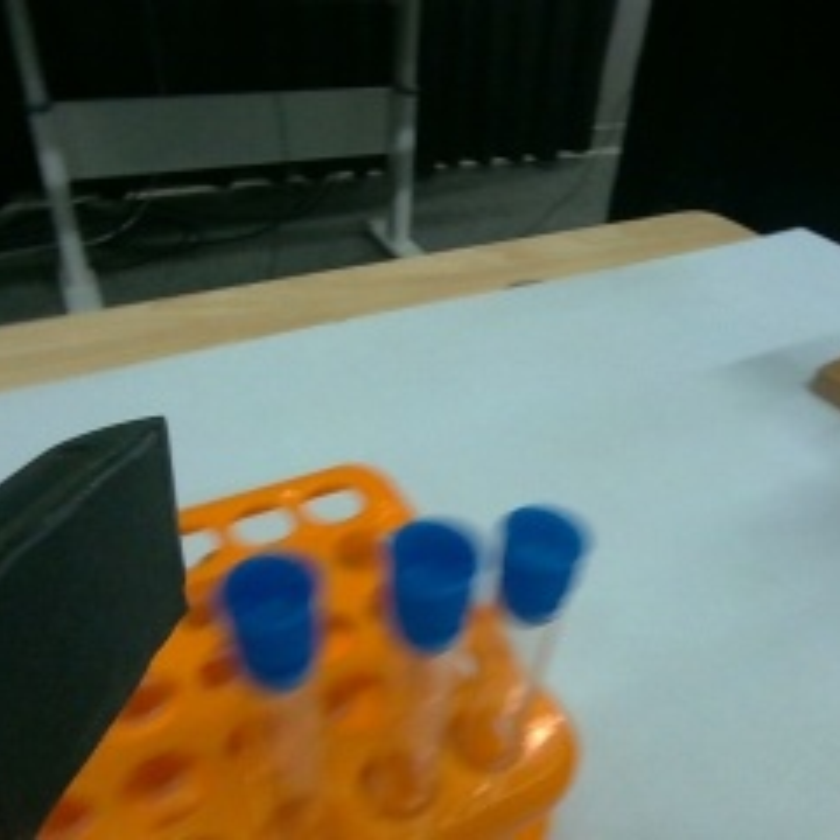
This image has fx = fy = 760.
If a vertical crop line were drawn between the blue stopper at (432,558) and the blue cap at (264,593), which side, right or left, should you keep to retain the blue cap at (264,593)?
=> left
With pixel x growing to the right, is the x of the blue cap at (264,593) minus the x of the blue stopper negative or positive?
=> negative
